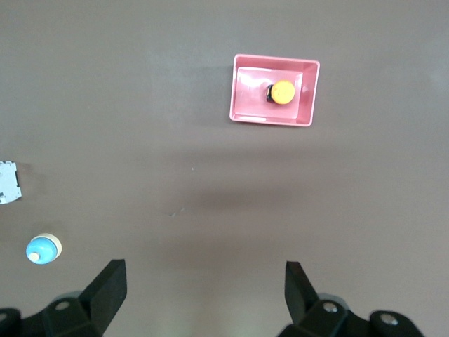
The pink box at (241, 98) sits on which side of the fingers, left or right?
Right.

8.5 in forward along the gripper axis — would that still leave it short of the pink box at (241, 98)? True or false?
True.

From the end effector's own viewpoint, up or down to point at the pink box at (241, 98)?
Up.

